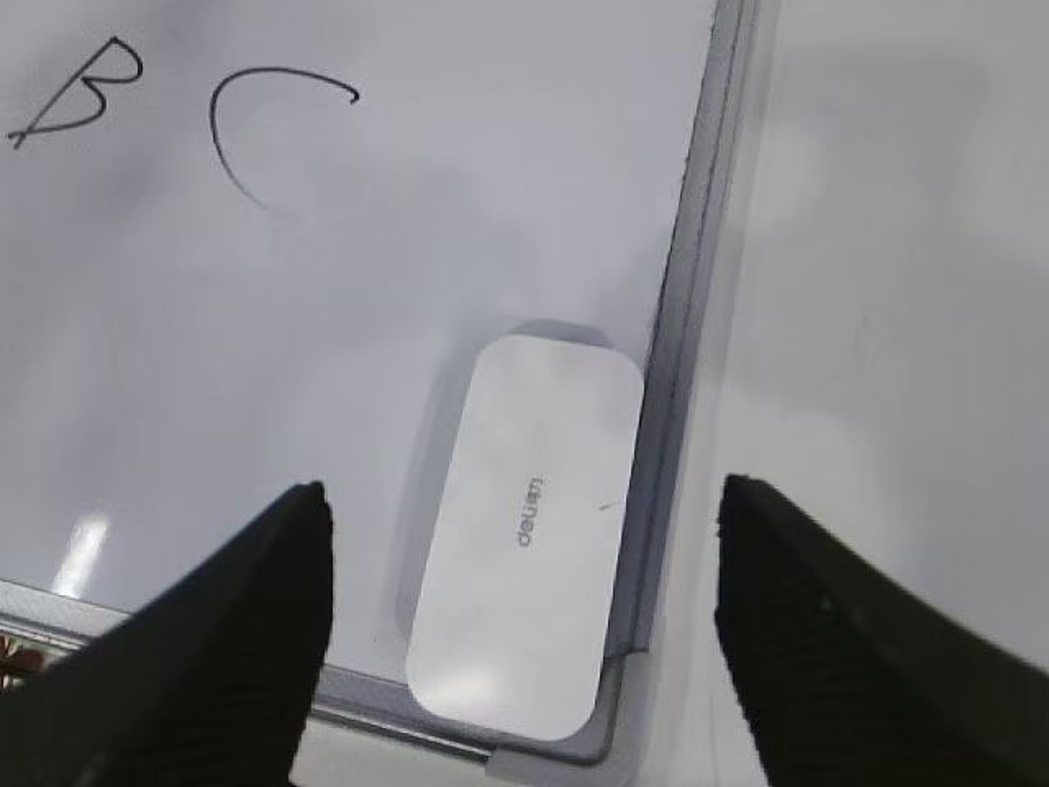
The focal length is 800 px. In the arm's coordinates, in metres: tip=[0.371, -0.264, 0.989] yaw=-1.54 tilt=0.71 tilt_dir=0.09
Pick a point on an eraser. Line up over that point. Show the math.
Eraser: pixel (525, 550)
Spot straight below the gripper: (534, 565)
Error right in the picture ≈ -0.003 m
Error up in the picture ≈ 0.005 m
Picture right, in the arm's axes = (cos(yaw), sin(yaw)) = (cos(-1.54), sin(-1.54)) = (0.031, -1.000)
Picture up, in the arm's axes = (-sin(yaw), cos(yaw)) = (1.000, 0.031)
Move = error right · picture right + error up · picture up = -0.003 · (0.031, -1.000) + 0.005 · (1.000, 0.031) = (0.005, 0.003) m
New position = tip + move = (0.371, -0.264) + (0.005, 0.003) = (0.376, -0.261) m
Length of the move = √(0.005² + 0.003²) = 0.006 m
Lined up before moving (within 0.02 m)? 0.006 < 0.02, so yes
